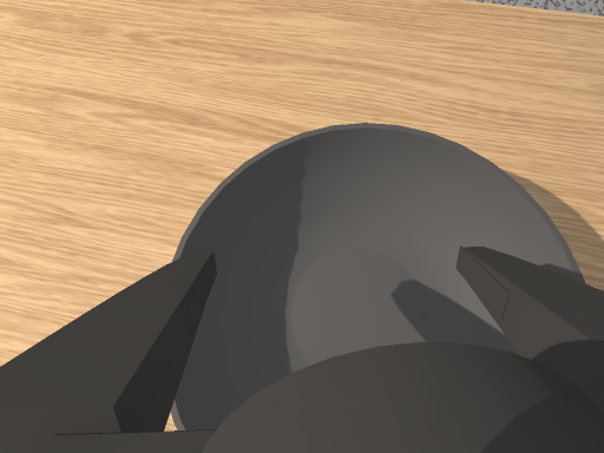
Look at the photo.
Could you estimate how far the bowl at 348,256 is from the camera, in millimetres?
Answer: 210 millimetres.
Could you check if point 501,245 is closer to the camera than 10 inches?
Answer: Yes.
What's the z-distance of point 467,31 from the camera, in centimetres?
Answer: 25.5 centimetres.
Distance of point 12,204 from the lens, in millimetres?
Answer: 237 millimetres.
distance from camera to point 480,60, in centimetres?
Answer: 24.7 centimetres.
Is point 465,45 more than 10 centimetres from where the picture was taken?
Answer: Yes.
